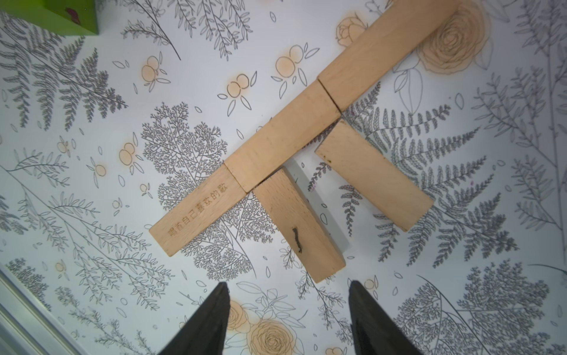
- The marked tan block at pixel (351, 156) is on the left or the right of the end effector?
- Right
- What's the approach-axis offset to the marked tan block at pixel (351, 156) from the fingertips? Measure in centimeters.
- About 5.1 cm
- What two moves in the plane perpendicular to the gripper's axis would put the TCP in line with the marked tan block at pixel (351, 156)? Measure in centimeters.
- 3.9 cm right, 4.5 cm up
